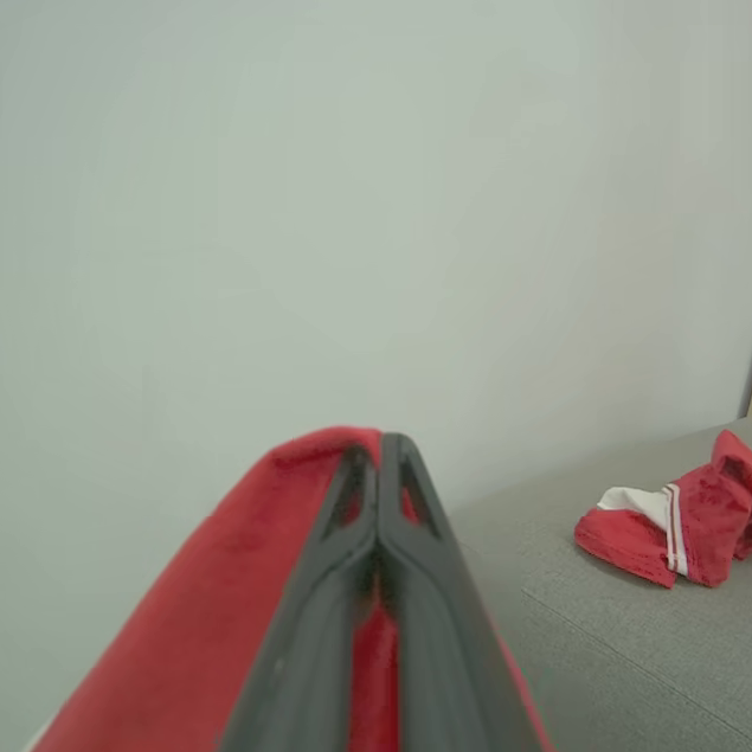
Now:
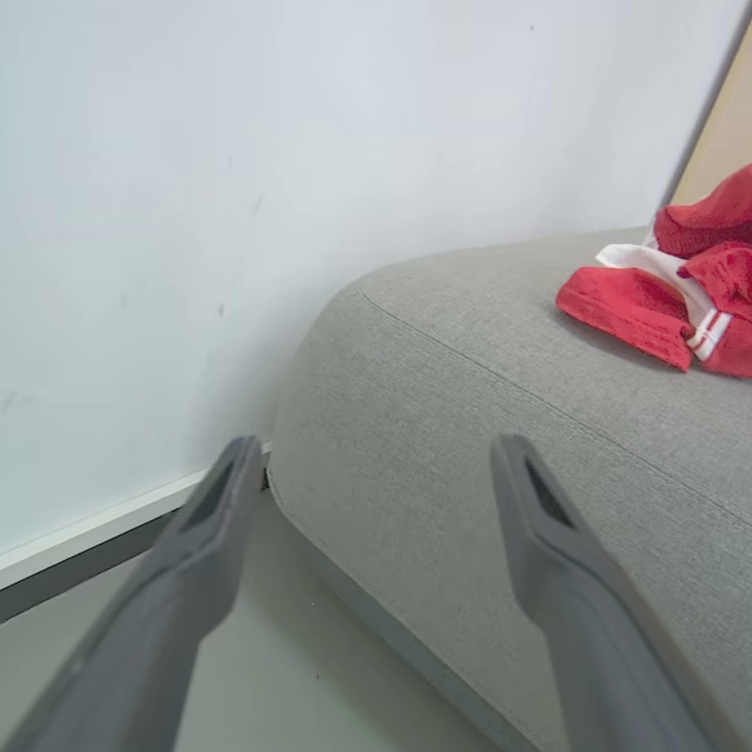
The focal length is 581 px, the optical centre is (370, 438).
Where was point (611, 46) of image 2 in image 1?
[642, 303]
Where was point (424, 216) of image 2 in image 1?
[498, 454]
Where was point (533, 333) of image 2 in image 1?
[556, 561]
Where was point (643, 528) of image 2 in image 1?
[631, 712]
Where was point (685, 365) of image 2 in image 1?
[669, 582]
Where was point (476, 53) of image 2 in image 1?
[521, 344]
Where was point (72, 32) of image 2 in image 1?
[258, 411]
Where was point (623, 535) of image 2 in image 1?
[618, 717]
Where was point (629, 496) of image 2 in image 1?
[620, 687]
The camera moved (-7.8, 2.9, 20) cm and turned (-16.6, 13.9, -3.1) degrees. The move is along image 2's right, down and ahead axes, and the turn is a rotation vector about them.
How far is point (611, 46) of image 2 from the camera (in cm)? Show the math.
Match in image 1: (642, 303)
Lens distortion: too large to triangulate
Estimated depth ≈ 73.8 cm
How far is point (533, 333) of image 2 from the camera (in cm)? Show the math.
Match in image 1: (556, 561)
Lens distortion: small
Without the rotation = (556, 561) rotated by (16.6, -13.9, 3.1) degrees = (404, 394)
Parallax in x = 404 - 533 = -129 px
Pixels from centre = 404 - 370 = 34 px
Depth = (focal length * move right - pixels from centre * move ahead) / parallax = (581 * (-7.8) - 34 * 20) / (-129) = (-4531.8 - 680) / (-129) = -5211.8 / (-129) = 40.4 cm
